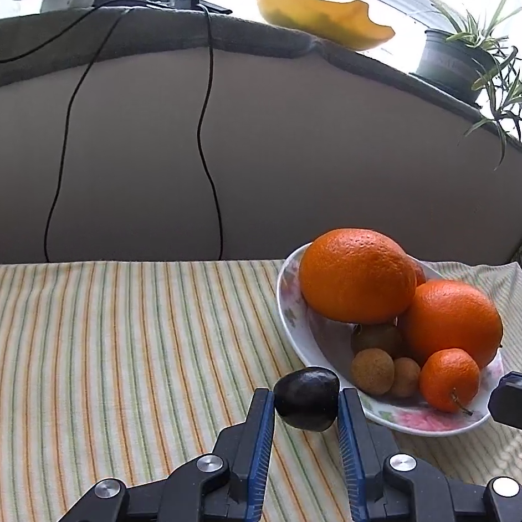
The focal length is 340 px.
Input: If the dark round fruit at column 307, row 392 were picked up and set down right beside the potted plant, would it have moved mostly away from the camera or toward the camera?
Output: away from the camera
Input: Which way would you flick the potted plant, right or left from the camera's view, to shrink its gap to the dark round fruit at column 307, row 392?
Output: left
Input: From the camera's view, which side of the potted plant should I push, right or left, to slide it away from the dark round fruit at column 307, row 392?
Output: left
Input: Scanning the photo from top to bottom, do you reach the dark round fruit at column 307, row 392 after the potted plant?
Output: yes
